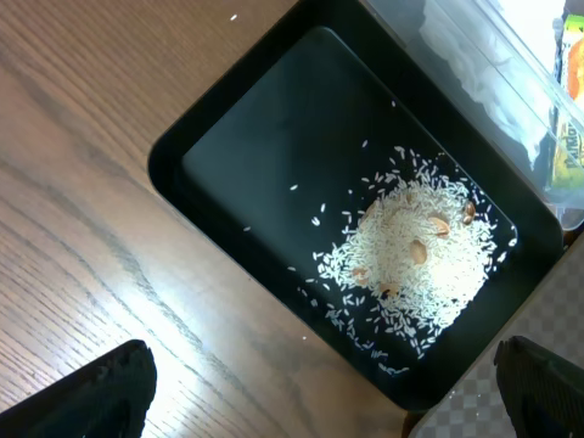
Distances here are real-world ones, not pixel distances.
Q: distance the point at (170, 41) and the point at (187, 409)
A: roughly 0.273 m
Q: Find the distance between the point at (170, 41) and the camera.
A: roughly 0.294 m
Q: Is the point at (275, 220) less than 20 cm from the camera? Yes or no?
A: no
